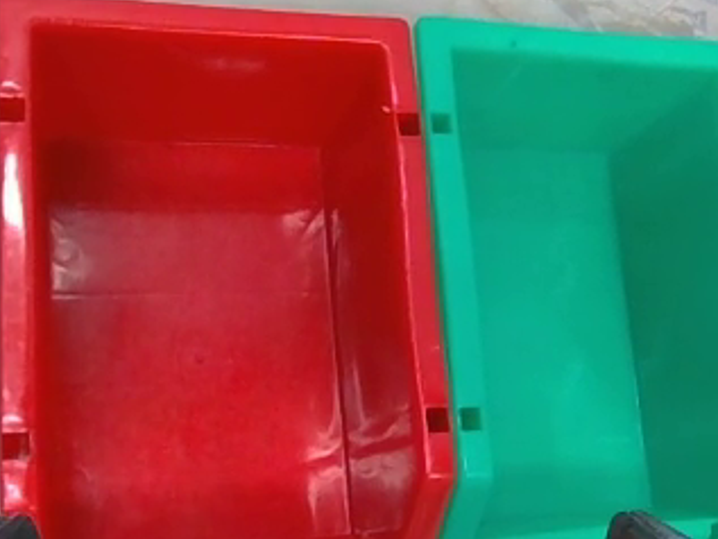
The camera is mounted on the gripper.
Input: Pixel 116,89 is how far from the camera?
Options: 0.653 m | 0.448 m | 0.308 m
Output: 0.308 m
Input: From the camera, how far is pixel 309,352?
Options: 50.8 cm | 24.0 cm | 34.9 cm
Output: 34.9 cm
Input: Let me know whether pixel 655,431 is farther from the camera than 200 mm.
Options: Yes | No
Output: Yes
